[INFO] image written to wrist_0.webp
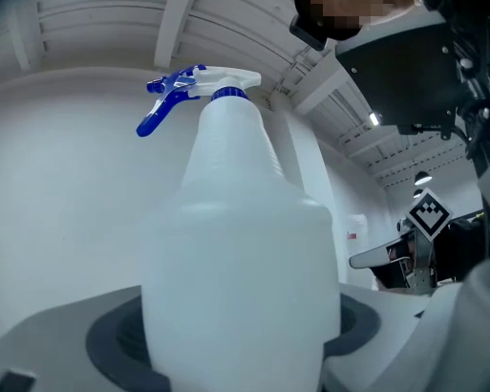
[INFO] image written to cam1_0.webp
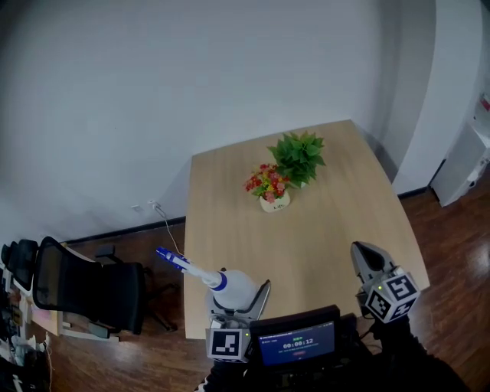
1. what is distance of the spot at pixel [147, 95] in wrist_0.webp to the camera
0.965 m
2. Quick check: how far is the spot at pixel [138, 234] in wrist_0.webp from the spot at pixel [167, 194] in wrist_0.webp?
0.312 m
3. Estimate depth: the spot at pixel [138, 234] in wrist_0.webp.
0.722 m
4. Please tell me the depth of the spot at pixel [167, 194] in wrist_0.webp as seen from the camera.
0.881 m
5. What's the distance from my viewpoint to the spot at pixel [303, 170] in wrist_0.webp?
1.333 m
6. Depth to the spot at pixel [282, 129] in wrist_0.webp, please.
1.527 m
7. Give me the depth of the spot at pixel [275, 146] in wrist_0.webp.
1.603 m
